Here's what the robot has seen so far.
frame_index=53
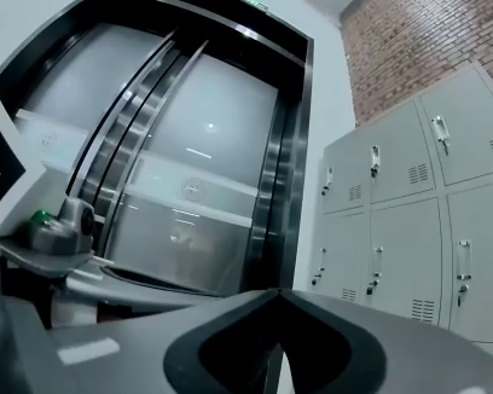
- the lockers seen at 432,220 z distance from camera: 36.9cm
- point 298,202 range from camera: 90.1cm
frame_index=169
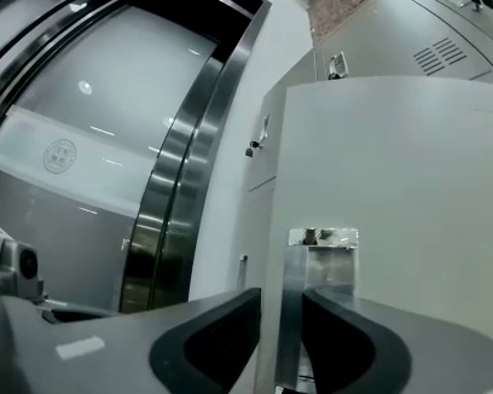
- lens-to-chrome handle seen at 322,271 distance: 10.1cm
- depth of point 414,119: 10.0cm
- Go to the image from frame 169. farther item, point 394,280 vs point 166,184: Point 166,184
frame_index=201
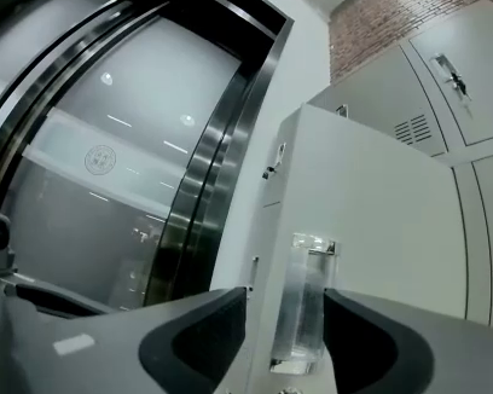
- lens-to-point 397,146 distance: 17.2cm
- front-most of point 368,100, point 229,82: Point 368,100
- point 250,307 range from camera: 47.9cm
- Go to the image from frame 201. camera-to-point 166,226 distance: 73.4cm
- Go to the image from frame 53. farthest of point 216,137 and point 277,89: Point 277,89
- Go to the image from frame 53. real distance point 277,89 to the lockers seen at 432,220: 142.7cm
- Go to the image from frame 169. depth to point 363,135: 11.5cm
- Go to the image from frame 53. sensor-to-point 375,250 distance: 53.6cm
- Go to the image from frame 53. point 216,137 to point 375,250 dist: 101.6cm
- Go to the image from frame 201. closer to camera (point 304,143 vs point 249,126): Point 304,143
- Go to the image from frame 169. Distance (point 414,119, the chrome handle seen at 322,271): 13.9cm
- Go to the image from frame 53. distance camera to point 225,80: 122.7cm
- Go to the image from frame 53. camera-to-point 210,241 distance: 93.4cm
